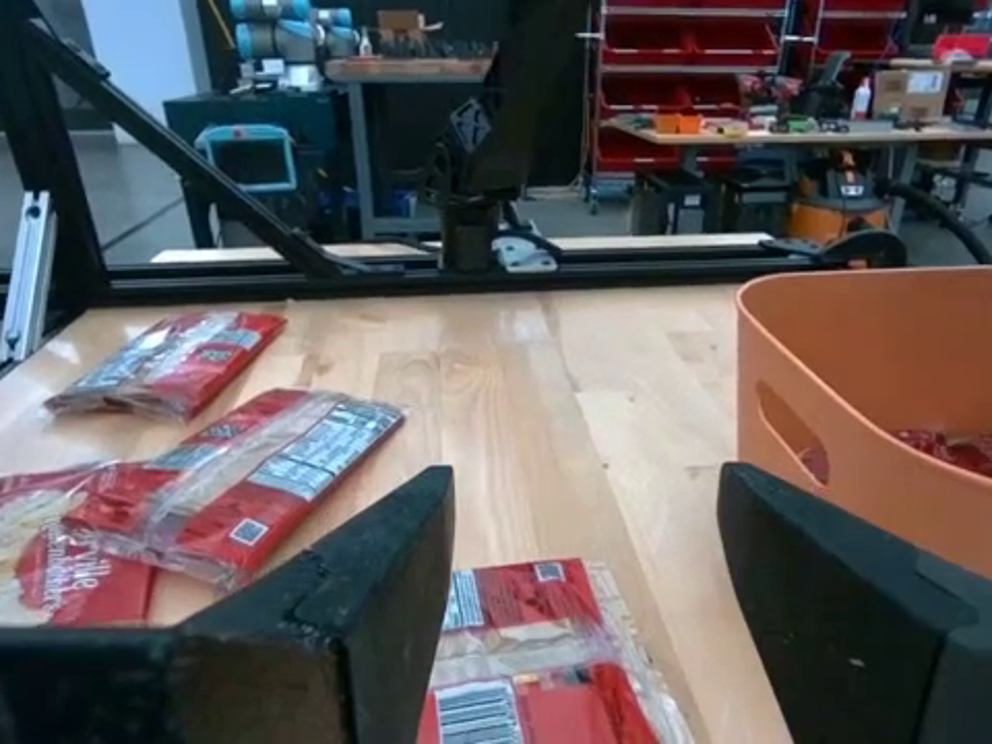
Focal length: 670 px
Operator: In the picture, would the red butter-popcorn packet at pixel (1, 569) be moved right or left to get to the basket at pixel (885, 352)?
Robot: right
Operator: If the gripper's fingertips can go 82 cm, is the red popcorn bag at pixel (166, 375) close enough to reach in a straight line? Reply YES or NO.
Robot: YES
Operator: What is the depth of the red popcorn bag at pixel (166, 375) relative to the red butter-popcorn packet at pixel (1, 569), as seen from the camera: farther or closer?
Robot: farther
